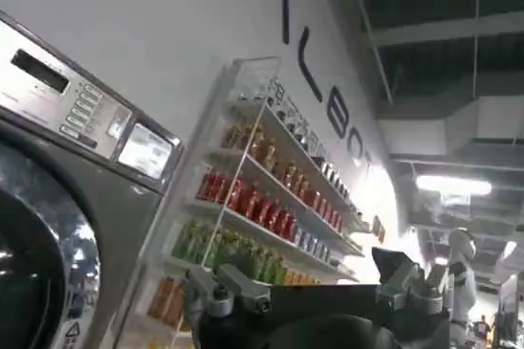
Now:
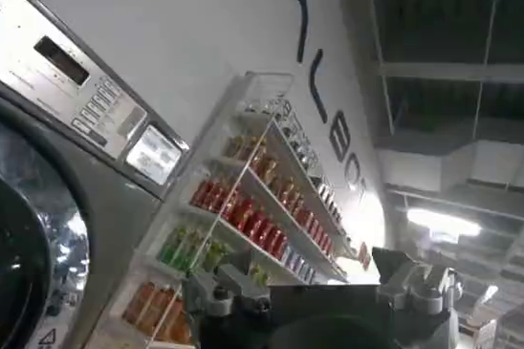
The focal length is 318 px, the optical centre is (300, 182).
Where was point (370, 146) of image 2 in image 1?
[370, 119]
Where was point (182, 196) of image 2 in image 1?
[187, 191]
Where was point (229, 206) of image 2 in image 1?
[234, 195]
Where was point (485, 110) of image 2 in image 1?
[482, 66]
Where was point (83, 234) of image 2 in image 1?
[91, 238]
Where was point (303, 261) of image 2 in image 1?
[316, 240]
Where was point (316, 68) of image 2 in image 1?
[305, 47]
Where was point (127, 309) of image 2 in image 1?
[151, 305]
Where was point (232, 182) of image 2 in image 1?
[234, 171]
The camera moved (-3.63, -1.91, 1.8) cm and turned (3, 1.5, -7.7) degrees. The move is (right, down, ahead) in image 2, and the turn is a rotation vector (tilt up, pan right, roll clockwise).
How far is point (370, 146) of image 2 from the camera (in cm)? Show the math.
In image 1: (370, 119)
Lens distortion: small
Corrected for the turn = (370, 119) rotated by (-3, -1.5, 7.7) degrees = (367, 146)
Disparity in x = 367 - 370 = -3 px, too small to triangulate
Depth ~ 471.1 cm
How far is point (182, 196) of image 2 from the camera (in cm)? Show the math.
In image 1: (187, 191)
Lens distortion: small
Corrected for the turn = (187, 191) rotated by (-3, -1.5, 7.7) degrees = (176, 192)
Disparity in x = 176 - 182 = -6 px, too small to triangulate
Depth ~ 177.7 cm
